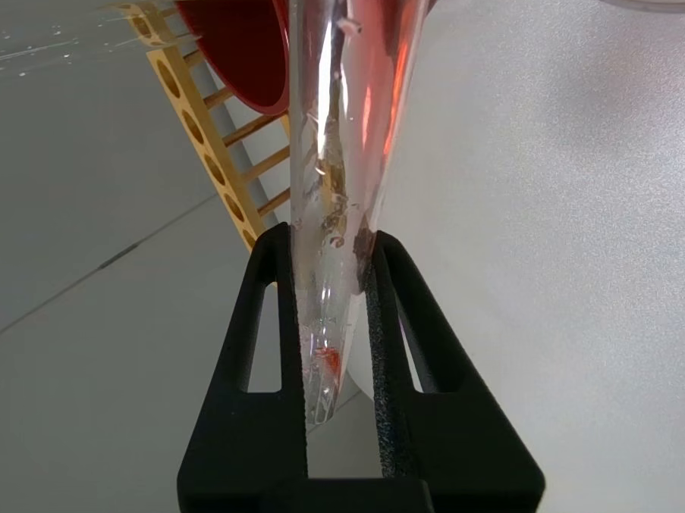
So how much further back is the point at <106, 226> than the point at <466, 475>, then? Tell me briefly.
422 millimetres, approximately.
Verify: the point at <476, 221> has smaller depth from the camera than the point at <499, 448>.
no
How far is the point at <476, 221> located from the point at <106, 226>? Tell me briefly.
Approximately 384 millimetres.
